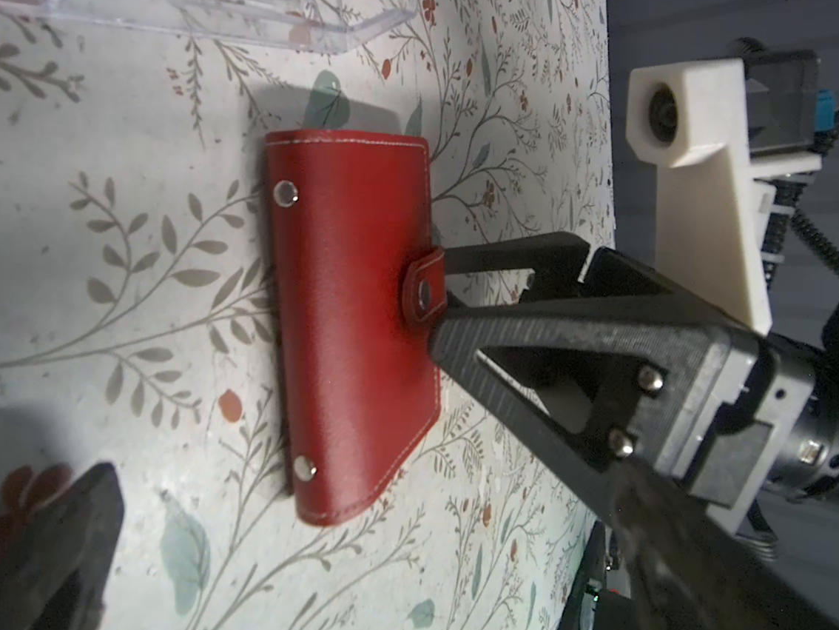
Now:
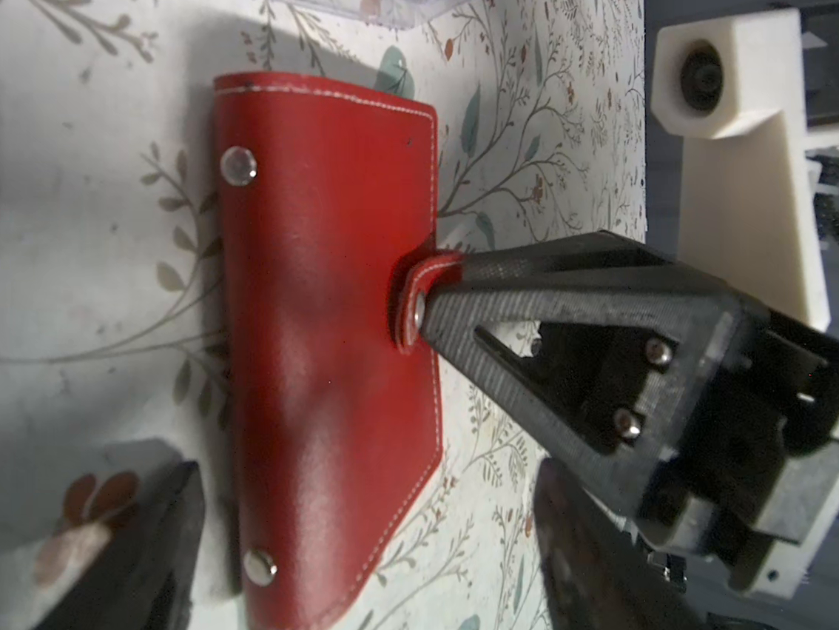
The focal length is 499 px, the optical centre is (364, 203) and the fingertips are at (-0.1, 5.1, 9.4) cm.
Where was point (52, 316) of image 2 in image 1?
out of view
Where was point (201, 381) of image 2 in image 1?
[134, 382]
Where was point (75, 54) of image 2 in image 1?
[4, 99]
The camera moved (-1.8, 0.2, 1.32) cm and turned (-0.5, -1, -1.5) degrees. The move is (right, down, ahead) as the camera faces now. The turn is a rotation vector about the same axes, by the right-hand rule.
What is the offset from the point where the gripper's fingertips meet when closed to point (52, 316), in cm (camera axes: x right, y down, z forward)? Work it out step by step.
Match in image 1: out of view, so can't triangulate
Depth ≈ 7.8 cm
Right of the camera ≈ -4.9 cm
Down from the camera ≈ 1.6 cm
Offset = (right, down, depth) - fingertips = (-4.9, 1.6, 7.8) - (-0.1, 5.1, 9.4) = (-4.8, -3.5, -1.6) cm
Is that point where the fingertips would close? no
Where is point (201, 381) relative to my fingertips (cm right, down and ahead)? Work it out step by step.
Match in image 1: (134, 382)
Lens distortion: small
Without the rotation = (134, 382) rotated by (0.5, 1, 1.5) degrees = (141, 370)
Shift in x = 141 - 201 = -60 px
Pixels from centre = 141 - 364 = -223 px
Depth = (focal length · move right - pixels from centre · move ahead) / shift = (499 · (-1.8) - (-223) · 1.32) / (-60) = (-898.2 - (-294.36)) / (-60) = -603.84 / (-60) = 10.1 cm
Right of the camera ≈ -3.3 cm
Down from the camera ≈ 3.4 cm
Offset = (right, down, depth) - fingertips = (-3.3, 3.4, 10.1) - (-0.1, 5.1, 9.4) = (-3.2, -1.7, 0.7) cm
Is that point where the fingertips would close? maybe
